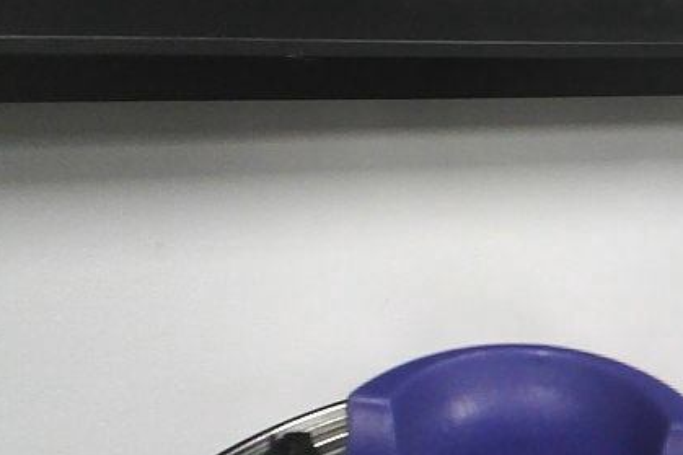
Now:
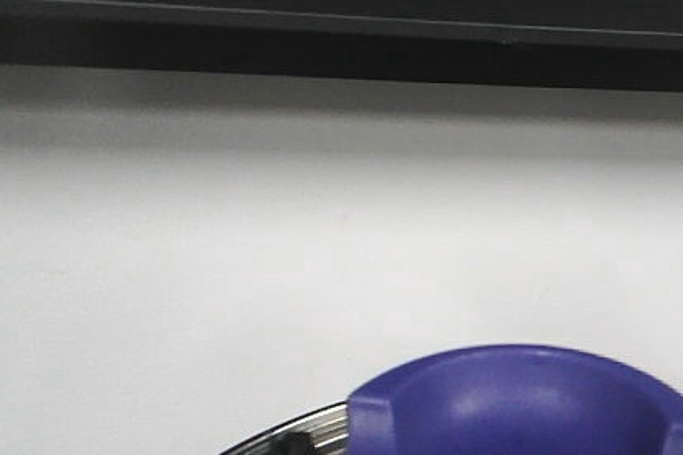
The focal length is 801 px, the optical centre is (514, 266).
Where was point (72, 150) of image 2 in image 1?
out of view
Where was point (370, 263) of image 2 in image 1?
[196, 290]
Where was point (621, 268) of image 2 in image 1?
[461, 274]
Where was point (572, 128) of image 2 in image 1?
[394, 139]
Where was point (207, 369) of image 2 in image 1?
[27, 416]
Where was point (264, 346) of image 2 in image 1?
[88, 386]
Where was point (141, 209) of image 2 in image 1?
out of view
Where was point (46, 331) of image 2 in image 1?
out of view
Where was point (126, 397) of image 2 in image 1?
out of view
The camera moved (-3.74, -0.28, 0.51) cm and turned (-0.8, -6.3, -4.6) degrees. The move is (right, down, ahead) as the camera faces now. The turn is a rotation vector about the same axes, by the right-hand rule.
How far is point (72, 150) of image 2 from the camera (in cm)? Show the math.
Same point in image 1: out of view, so can't triangulate
Estimated depth ≈ 34.2 cm
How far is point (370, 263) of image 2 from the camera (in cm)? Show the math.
Same point in image 1: (196, 290)
Lens distortion: small
Without the rotation = (196, 290) rotated by (0.8, 6.3, 4.6) degrees = (294, 257)
Parallax in x = 294 − 370 = -76 px
Pixels from centre = 294 − 514 = -220 px
Depth = (focal length × move right − pixels from centre × move ahead) / parallax = (801 × (-3.74) − (-220) × 0.51) / (-76) = (-2995.74 − (-112.2)) / (-76) = -2883.54 / (-76) = 37.9 cm
